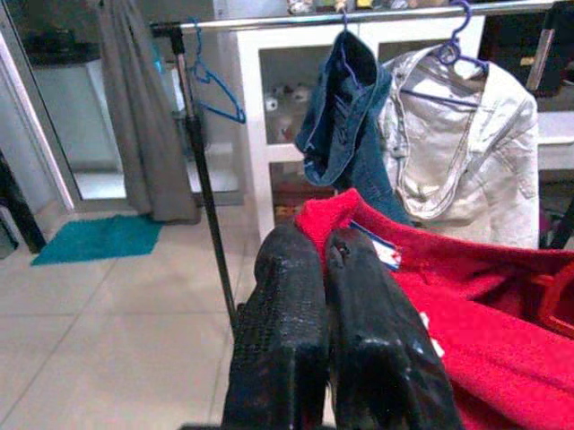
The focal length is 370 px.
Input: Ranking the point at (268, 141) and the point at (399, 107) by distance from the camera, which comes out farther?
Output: the point at (268, 141)
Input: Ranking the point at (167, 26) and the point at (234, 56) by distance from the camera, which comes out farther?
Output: the point at (234, 56)
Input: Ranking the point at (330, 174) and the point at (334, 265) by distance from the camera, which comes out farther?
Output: the point at (330, 174)
